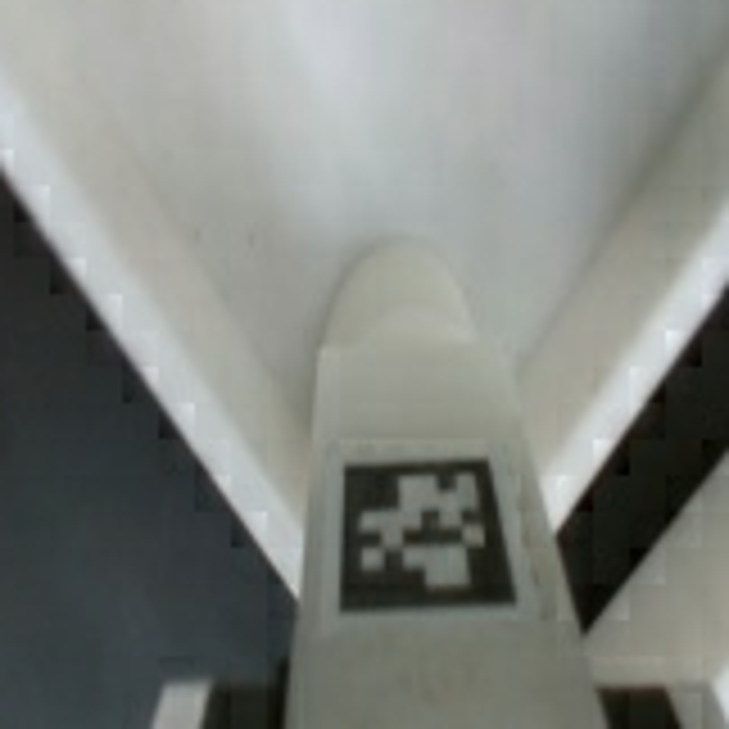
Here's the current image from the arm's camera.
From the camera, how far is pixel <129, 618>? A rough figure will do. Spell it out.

Sixteen centimetres

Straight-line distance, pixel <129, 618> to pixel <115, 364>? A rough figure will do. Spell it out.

Three centimetres

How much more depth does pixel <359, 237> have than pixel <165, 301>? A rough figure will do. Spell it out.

Two centimetres

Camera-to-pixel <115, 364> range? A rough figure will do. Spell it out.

Fifteen centimetres

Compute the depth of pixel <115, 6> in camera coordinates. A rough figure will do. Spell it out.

Thirteen centimetres

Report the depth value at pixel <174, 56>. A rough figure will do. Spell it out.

Fourteen centimetres

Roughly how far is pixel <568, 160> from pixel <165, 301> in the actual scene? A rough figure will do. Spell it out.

Eight centimetres

